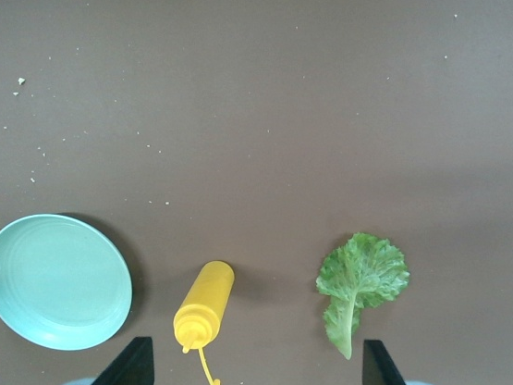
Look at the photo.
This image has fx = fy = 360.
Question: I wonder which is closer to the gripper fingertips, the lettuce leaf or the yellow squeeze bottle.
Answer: the yellow squeeze bottle

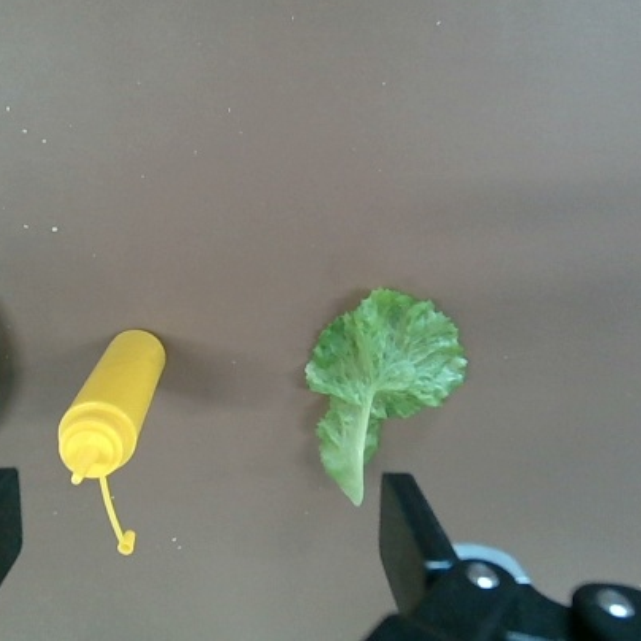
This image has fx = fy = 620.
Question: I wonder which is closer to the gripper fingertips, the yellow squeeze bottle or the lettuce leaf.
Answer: the yellow squeeze bottle

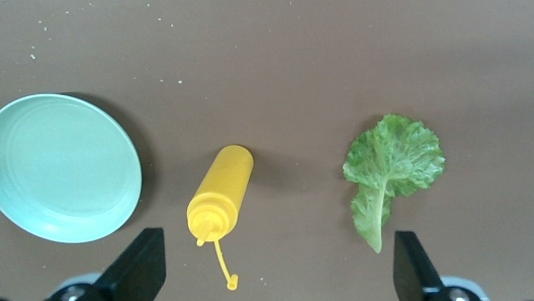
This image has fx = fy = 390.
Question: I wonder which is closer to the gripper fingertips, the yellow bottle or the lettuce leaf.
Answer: the yellow bottle

